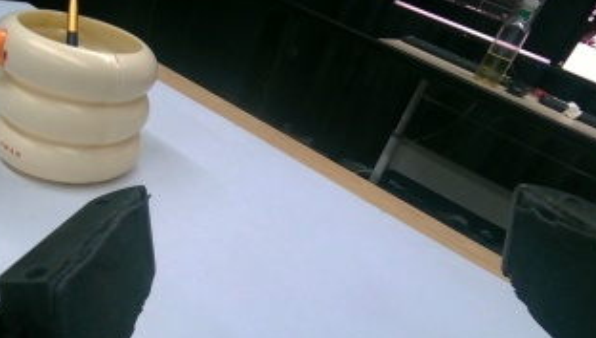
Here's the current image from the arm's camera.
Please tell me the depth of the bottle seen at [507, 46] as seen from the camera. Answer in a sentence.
By my estimate, the bottle seen at [507, 46] is 1.21 meters from the camera.

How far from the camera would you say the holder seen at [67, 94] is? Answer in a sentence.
The camera is separated from the holder seen at [67, 94] by 0.26 meters.

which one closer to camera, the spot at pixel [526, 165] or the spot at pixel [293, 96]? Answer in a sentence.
From the camera's viewpoint, the closer of the spot at pixel [526, 165] and the spot at pixel [293, 96] is the spot at pixel [526, 165].

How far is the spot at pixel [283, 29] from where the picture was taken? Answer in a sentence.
From the viewpoint of this photo, the spot at pixel [283, 29] is 1.62 meters away.

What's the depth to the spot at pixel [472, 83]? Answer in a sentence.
The spot at pixel [472, 83] is at a depth of 1.12 meters.

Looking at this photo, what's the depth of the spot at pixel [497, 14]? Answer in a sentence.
The spot at pixel [497, 14] lies at roughly 1.49 meters from the camera.

